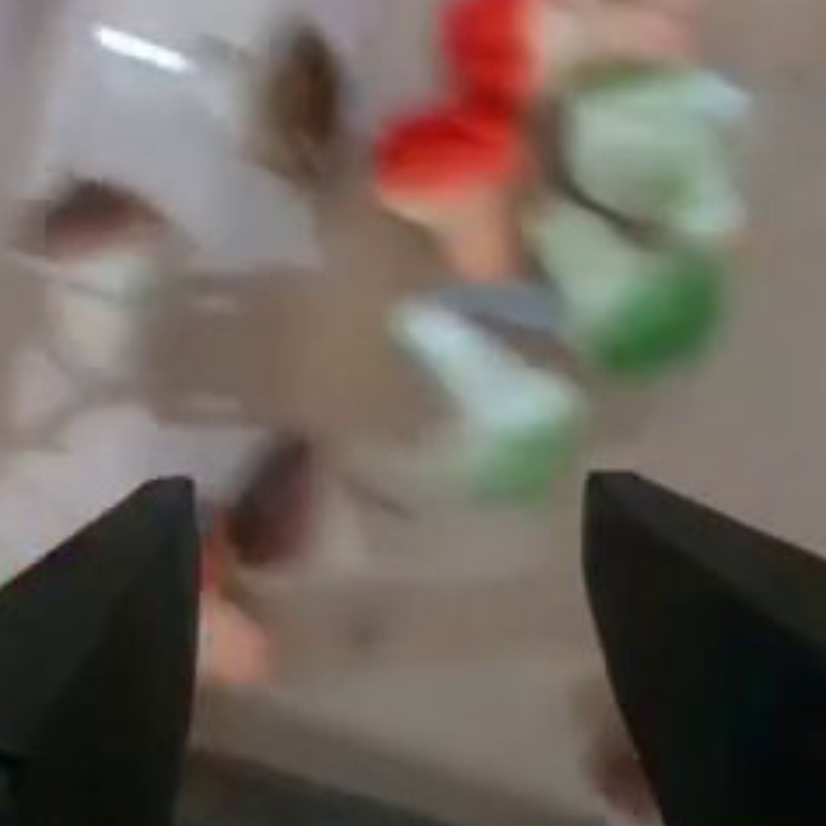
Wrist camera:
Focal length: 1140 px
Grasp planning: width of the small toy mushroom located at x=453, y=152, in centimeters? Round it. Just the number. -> 2
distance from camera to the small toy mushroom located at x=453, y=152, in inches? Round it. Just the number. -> 8
